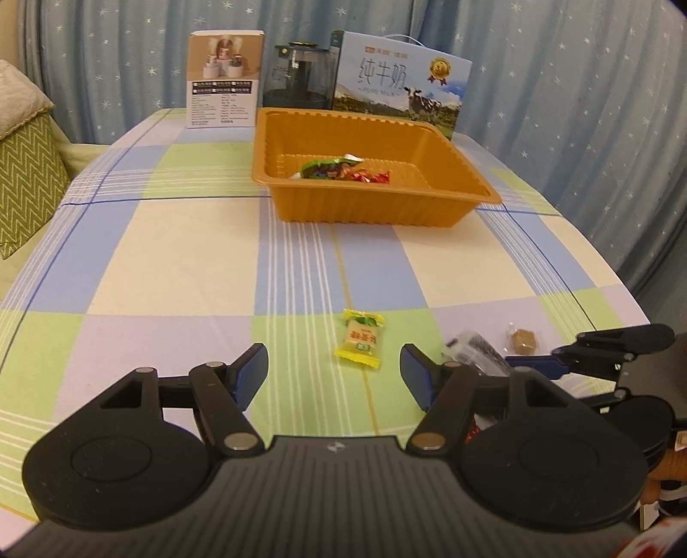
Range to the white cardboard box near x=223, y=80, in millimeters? It's roughly 471 millimeters from the lens.
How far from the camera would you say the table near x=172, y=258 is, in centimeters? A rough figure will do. Roughly 27 centimeters.
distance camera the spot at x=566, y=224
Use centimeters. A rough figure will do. Approximately 46 centimeters.
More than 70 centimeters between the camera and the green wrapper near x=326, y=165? no
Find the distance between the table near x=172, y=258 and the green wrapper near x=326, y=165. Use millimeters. About 210 millimeters, straight-line.
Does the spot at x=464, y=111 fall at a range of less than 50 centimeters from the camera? no
